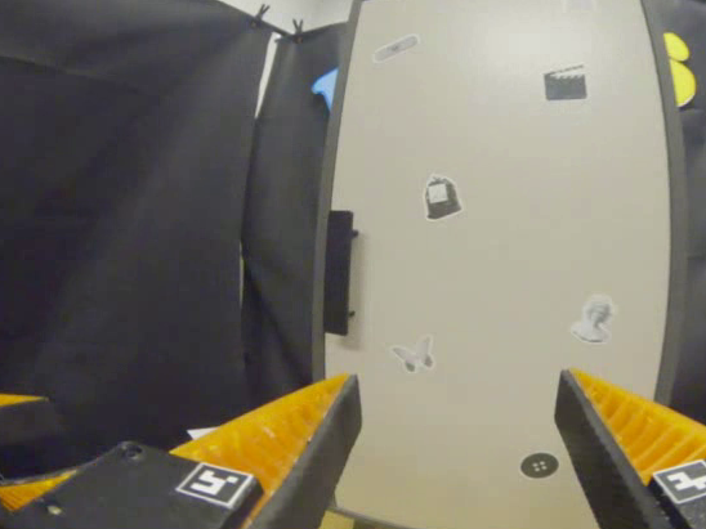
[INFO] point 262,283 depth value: 1.38 m
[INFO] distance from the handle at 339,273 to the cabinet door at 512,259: 0.19 m
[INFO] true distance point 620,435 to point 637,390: 0.31 m
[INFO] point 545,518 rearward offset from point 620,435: 0.27 m
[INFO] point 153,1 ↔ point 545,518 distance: 1.71 m
